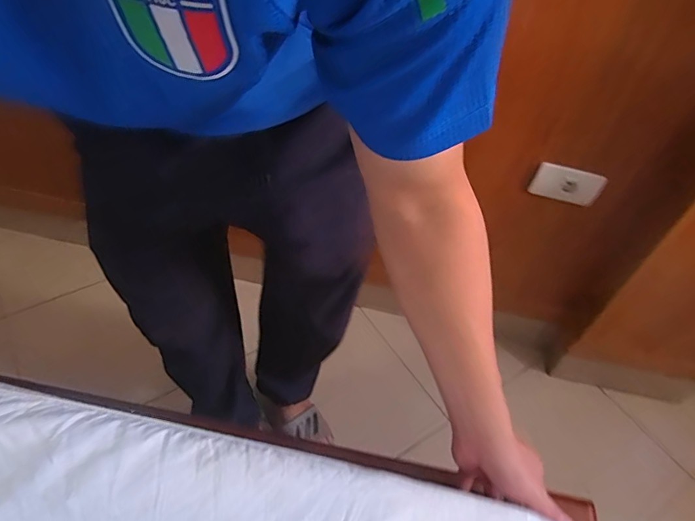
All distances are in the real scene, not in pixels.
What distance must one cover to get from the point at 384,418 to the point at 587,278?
1.821 ft

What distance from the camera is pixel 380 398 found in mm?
1157

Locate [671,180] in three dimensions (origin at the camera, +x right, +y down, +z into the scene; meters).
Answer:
(0.549, -0.136, 0.809)

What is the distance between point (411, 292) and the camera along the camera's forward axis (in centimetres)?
41.6

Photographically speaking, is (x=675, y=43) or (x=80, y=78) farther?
(x=675, y=43)

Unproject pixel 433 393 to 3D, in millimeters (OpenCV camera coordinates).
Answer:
(204, 316, 1135)

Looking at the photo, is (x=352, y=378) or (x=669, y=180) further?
(x=352, y=378)

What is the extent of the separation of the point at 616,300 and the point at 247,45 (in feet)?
3.35

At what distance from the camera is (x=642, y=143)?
0.78 meters

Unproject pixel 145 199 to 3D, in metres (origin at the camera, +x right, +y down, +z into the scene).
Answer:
(-0.230, -0.069, 0.540)

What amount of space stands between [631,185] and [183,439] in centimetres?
82.9

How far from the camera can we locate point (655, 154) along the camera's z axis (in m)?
0.79

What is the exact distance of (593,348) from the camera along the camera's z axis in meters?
1.08

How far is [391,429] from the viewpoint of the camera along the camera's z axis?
1112 millimetres

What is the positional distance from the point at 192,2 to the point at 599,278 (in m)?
1.01

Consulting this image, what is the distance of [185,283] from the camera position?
2.009ft

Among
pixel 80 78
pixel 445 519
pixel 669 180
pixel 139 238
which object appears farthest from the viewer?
pixel 669 180

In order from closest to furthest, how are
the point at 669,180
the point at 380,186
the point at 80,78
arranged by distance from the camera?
the point at 80,78 → the point at 380,186 → the point at 669,180

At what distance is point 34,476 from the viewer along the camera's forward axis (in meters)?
0.40

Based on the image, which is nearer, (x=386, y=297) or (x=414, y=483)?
(x=414, y=483)

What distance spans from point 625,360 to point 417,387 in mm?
482

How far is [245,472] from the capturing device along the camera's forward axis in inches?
16.51

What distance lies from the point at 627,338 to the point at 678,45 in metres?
0.62
